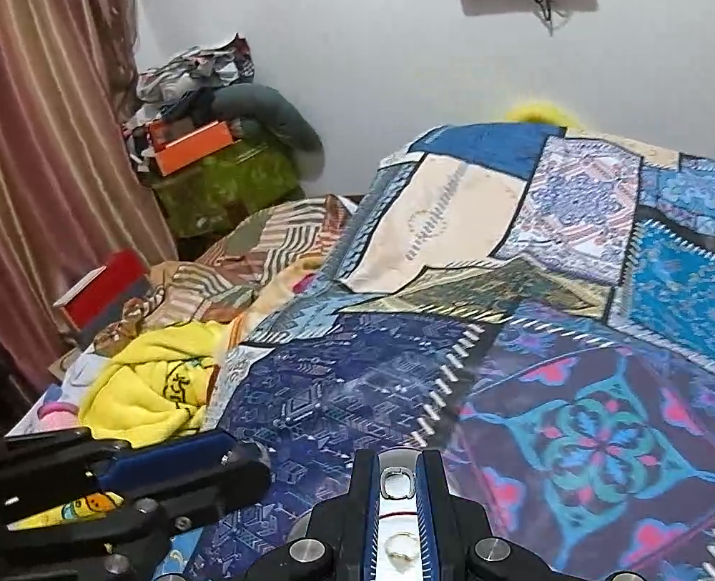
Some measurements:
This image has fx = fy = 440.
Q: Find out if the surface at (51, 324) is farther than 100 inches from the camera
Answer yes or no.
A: no
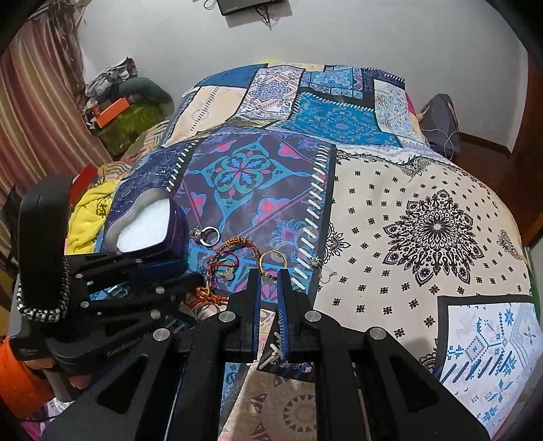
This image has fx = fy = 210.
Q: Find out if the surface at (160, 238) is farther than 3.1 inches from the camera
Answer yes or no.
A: yes
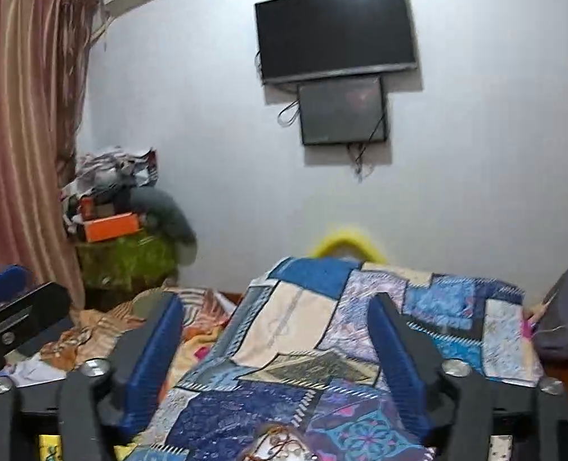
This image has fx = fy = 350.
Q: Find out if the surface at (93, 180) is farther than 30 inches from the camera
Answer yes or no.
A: yes
